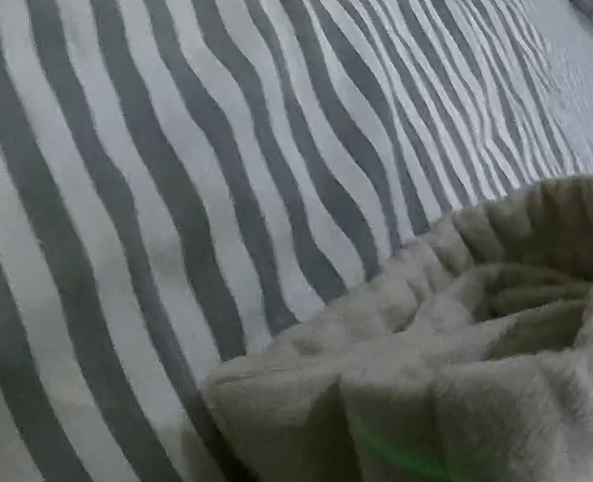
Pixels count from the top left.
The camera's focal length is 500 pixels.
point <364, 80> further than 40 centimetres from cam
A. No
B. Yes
A
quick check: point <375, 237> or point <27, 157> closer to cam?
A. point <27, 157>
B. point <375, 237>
A
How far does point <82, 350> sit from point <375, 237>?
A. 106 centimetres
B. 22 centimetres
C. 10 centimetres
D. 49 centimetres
C
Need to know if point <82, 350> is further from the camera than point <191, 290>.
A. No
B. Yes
A
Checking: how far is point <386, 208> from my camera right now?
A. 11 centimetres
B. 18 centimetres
B
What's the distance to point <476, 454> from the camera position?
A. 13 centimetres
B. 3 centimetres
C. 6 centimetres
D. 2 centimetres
C
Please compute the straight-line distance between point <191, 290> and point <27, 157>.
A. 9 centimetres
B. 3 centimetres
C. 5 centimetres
C
